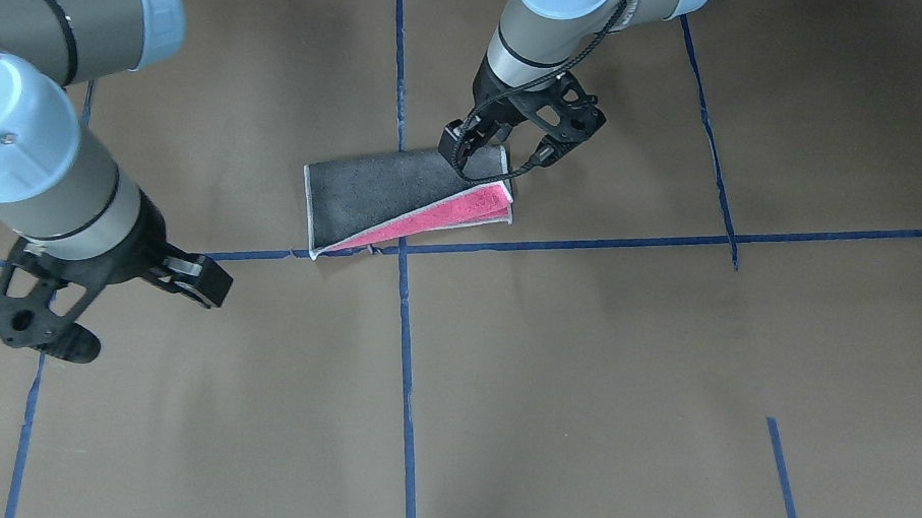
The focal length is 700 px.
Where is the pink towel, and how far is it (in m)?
(357, 201), 0.850 m
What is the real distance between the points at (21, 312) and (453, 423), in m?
0.44
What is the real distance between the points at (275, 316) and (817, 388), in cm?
61.4
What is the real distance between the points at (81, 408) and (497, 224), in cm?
49.8
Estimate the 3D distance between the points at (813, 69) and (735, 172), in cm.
20.9
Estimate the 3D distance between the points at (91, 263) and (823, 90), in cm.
90.5
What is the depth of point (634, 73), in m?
0.95
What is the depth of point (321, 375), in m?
0.78
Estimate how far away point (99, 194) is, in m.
0.44
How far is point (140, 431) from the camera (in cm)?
74.3
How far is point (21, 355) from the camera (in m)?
0.76
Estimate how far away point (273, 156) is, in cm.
87.8
